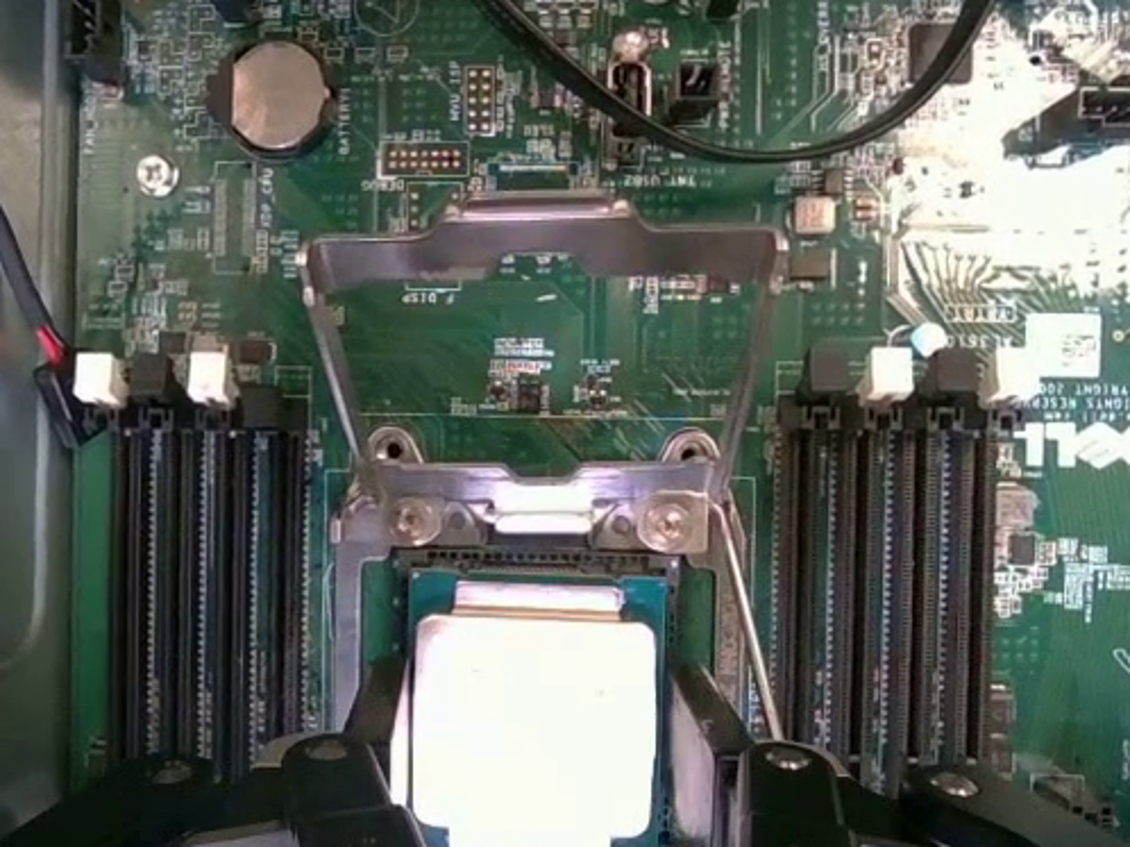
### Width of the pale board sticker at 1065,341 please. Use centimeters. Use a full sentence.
The true width of the pale board sticker at 1065,341 is 1.3 centimeters.

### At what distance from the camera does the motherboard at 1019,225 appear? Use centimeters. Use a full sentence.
The distance between the lens and the motherboard at 1019,225 is 16.1 centimeters.

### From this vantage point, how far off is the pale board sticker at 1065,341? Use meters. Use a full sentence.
Seen from the camera, the pale board sticker at 1065,341 lies at a depth of 0.160 meters.

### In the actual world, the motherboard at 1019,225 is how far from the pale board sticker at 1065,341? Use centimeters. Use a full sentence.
Measured point to point, the motherboard at 1019,225 and the pale board sticker at 1065,341 are 2.3 centimeters apart.

